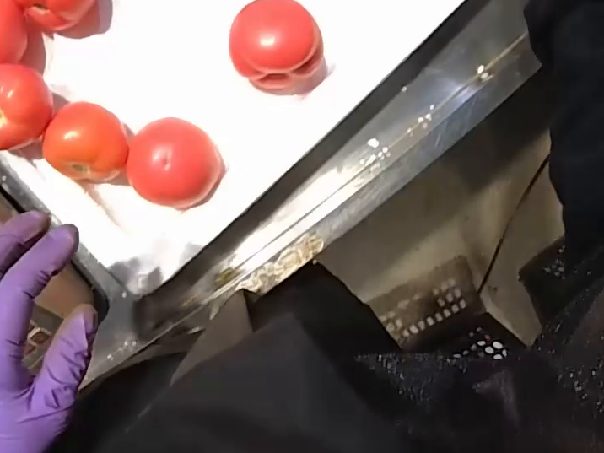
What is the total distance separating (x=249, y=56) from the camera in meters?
0.36

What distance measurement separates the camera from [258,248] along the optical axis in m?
0.48

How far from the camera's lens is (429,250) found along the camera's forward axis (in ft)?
4.32

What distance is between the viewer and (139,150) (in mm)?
382

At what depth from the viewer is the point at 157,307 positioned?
48.5 centimetres

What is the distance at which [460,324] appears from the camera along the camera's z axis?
4.536 ft

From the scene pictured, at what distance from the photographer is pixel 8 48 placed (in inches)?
13.53

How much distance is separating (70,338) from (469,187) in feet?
3.92

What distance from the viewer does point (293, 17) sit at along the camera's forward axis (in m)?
0.36

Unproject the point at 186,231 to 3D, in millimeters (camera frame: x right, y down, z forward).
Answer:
(-94, 4, 418)

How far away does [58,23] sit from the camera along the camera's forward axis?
35.9cm

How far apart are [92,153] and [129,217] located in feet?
0.25

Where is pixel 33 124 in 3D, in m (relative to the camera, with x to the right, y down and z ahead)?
(-0.199, -0.075, 0.346)

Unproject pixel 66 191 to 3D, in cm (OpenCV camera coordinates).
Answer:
(-19.4, -2.7, 39.9)
